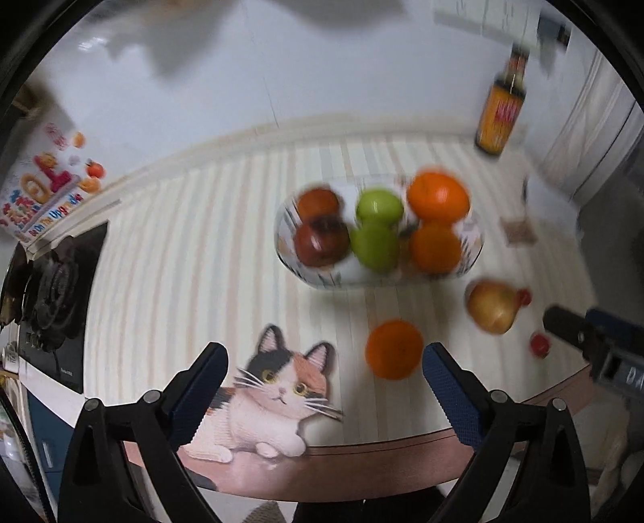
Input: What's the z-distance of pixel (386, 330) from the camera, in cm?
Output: about 23.4 cm
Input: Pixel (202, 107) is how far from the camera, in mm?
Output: about 316 mm
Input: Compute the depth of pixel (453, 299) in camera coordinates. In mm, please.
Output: about 280 mm
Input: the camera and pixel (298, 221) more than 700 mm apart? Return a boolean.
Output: false
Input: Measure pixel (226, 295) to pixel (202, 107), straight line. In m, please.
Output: about 0.324 m
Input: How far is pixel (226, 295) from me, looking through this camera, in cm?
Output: about 31.3 cm
